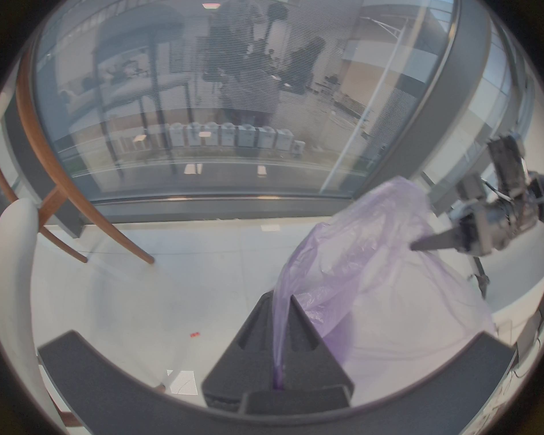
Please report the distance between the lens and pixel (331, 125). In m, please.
Approximately 0.427 meters.
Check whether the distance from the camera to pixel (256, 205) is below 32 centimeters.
No.
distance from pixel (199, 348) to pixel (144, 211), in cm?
Approximately 50.5 centimeters.
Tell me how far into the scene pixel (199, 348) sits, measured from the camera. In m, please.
Approximately 0.318 meters.
